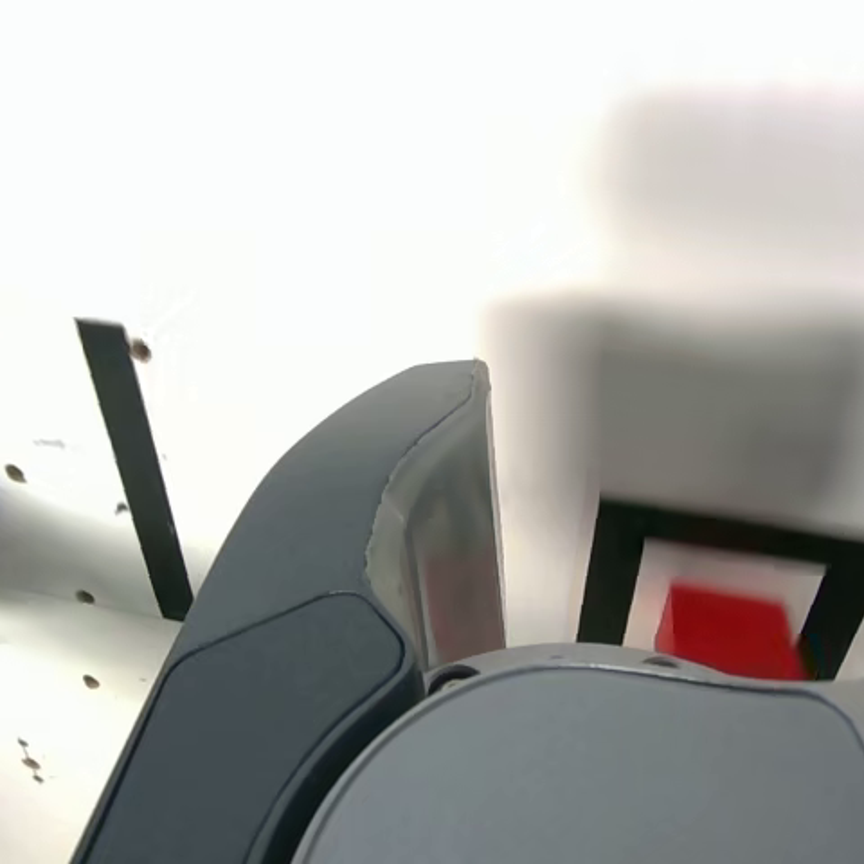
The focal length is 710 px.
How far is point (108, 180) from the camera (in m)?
0.219
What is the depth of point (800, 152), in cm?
17.6
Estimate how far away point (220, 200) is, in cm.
21.4
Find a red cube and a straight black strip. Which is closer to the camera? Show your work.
Red cube: at (731, 630), depth ~ 23.6 cm
Straight black strip: at (135, 468), depth ~ 28.0 cm
Compare the depths: 23.6 < 28.0
Answer: red cube
